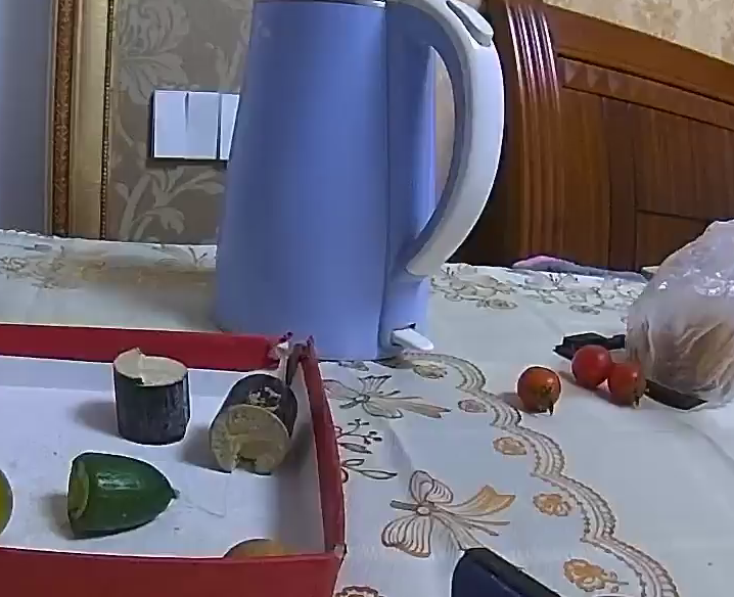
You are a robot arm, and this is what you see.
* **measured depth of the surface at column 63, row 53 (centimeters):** 86
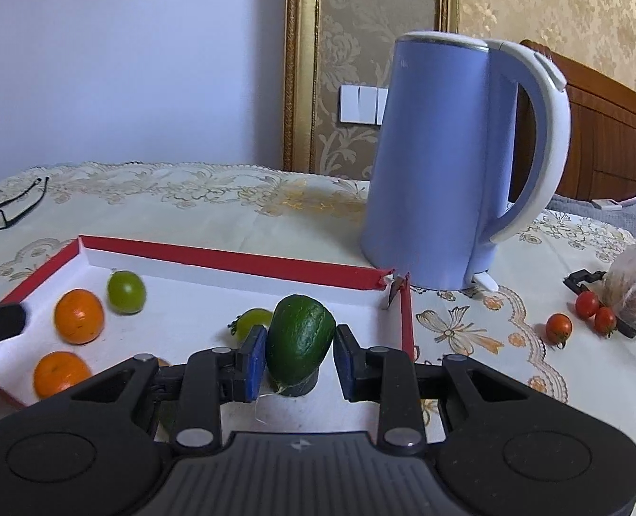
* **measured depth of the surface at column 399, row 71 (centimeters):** 28
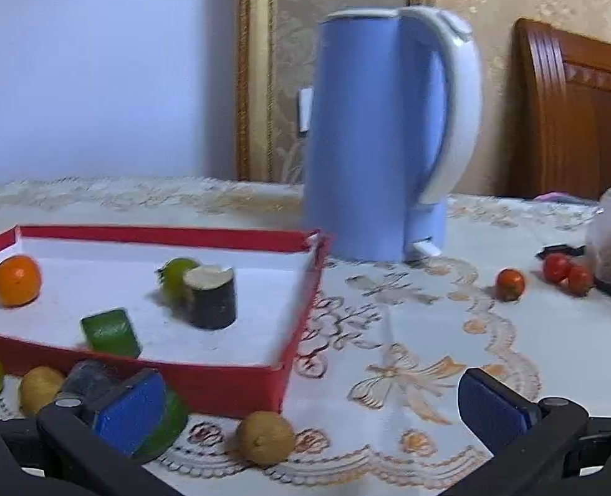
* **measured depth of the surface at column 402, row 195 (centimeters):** 40
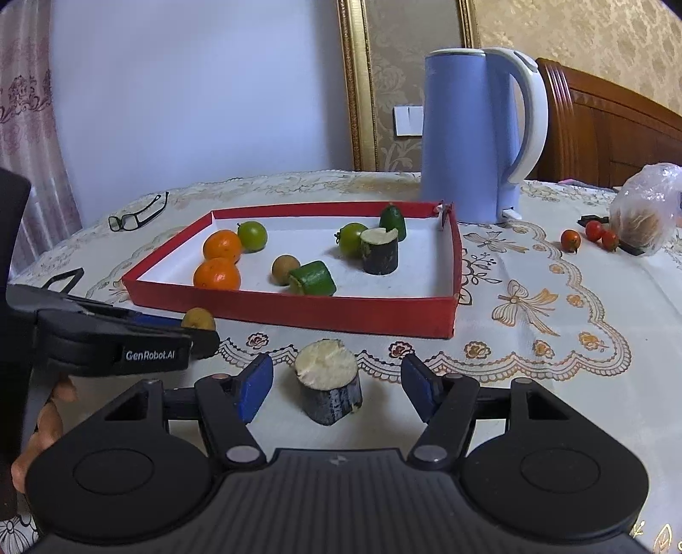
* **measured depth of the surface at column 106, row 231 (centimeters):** 57
